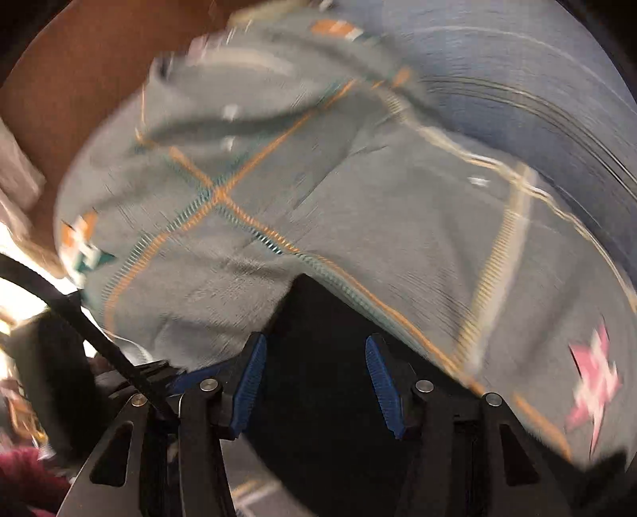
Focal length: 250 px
**From this vantage point, how far off is the grey sheet @ (279,199)? Reply in plain English.**
Around 23.6 cm.

**How far does the black pants @ (319,418) lie from the point of view of this shot? Reply in plain English.**
The camera is 15.4 cm from the black pants @ (319,418).

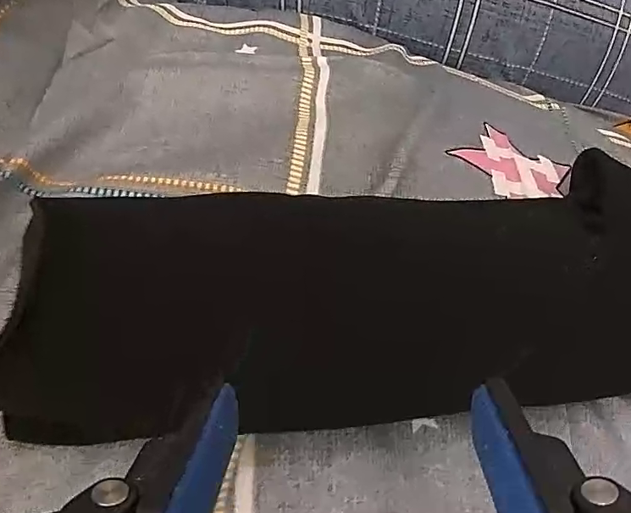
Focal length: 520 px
**From this vantage point, how far off is the black pants @ (401,310)? Reply in plain English.**
Around 21.8 cm.

**How far does the spot at (415,375) lie from the point of view of this shot? Reply in plain English.**
The camera is 21.0 cm from the spot at (415,375).

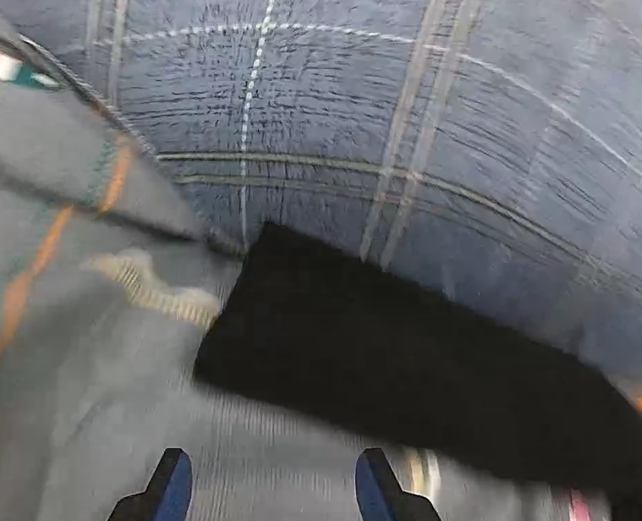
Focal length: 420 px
**From this vantage point, how far off is the plaid pillow @ (448,93)? Reply in plain English.**
Around 22.2 cm.

**How far does the spot at (426,112) lie from the point of view of this shot? Reply in plain English.**
The camera is 22.8 cm from the spot at (426,112).

